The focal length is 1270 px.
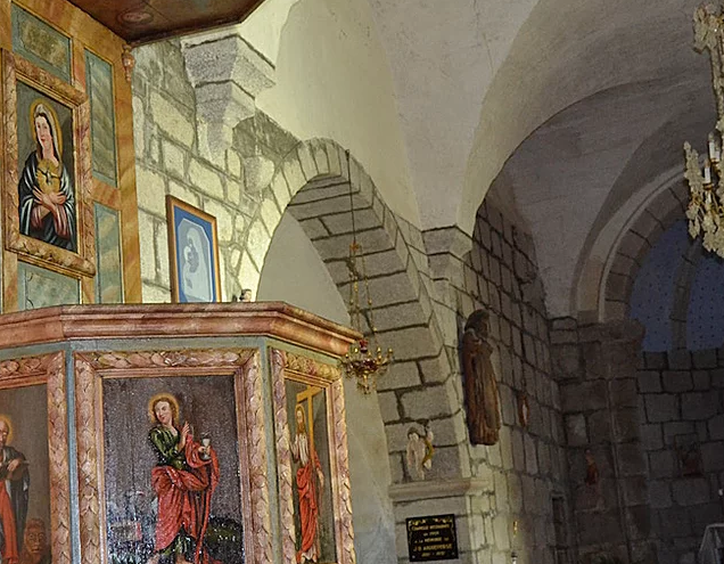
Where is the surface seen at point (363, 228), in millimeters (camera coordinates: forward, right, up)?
(7481, 10, 316)

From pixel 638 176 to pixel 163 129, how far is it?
844 cm

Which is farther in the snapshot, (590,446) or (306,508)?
(590,446)

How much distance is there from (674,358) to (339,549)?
38.7ft

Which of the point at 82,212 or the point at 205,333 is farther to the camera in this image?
the point at 82,212

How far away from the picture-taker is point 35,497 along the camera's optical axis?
283cm

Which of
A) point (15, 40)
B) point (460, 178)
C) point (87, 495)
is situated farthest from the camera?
point (460, 178)

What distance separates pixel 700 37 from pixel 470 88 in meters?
1.43

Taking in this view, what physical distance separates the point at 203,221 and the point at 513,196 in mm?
7274

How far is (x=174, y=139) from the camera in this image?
4.83 metres

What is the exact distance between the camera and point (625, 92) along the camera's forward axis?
10888 mm

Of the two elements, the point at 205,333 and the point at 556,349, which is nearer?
the point at 205,333

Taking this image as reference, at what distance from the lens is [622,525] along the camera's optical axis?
12104 mm

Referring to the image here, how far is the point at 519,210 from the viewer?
12.0 metres

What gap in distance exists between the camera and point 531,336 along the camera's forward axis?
38.5 ft

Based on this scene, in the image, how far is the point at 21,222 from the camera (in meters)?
3.52

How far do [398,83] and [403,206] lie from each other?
0.79m

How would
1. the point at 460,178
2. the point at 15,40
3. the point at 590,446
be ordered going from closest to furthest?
the point at 15,40 → the point at 460,178 → the point at 590,446

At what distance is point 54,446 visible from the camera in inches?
111

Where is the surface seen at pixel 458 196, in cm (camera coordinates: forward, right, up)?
(819, 62, 55)

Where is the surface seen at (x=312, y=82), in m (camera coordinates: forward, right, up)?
(6.72, -0.26, 1.06)

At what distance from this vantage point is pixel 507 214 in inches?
452

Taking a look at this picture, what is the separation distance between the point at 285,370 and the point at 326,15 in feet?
14.4
